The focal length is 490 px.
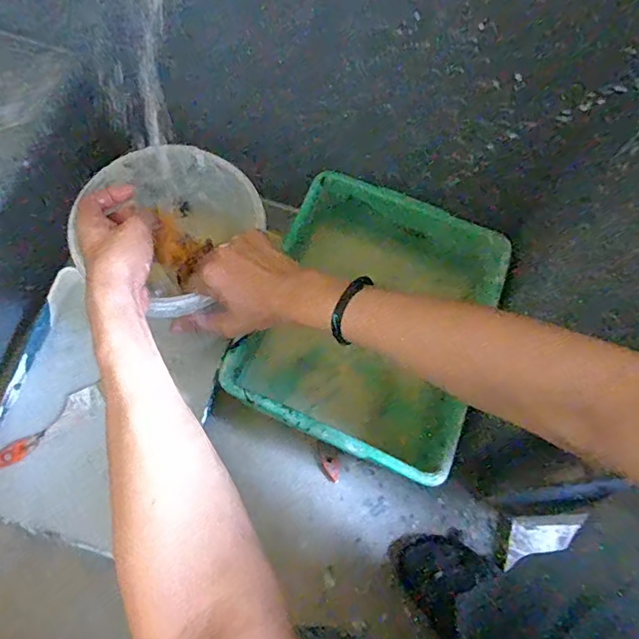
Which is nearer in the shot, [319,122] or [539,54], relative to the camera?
[539,54]

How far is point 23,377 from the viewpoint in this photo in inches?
25.91

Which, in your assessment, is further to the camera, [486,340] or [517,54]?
[517,54]

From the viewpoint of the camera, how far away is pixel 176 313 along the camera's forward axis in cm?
48.7

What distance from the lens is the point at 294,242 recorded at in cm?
82.9

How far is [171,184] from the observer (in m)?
0.604

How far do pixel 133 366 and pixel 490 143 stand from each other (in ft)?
1.793

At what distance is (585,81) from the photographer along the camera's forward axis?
0.558m

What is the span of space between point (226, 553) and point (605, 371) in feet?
0.788

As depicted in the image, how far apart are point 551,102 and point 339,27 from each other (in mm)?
260

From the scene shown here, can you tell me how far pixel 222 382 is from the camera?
0.609m

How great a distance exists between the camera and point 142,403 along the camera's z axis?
1.049 feet

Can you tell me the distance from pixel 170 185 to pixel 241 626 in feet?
1.683

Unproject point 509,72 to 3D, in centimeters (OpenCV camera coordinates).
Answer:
(21.2, -27.8, 59.6)

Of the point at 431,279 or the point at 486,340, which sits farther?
the point at 431,279

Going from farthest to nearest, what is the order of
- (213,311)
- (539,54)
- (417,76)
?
(417,76) → (539,54) → (213,311)

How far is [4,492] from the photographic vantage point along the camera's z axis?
59.6 centimetres

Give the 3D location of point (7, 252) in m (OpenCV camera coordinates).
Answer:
(-0.432, -0.092, 0.640)

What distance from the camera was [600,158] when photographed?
1.927 ft

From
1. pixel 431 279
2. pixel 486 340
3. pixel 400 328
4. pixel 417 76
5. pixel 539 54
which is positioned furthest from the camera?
pixel 431 279

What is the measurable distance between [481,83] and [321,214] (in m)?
0.287

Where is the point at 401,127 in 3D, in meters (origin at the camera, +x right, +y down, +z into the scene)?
(0.110, -0.263, 0.703)

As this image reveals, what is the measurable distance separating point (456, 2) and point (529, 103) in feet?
0.482
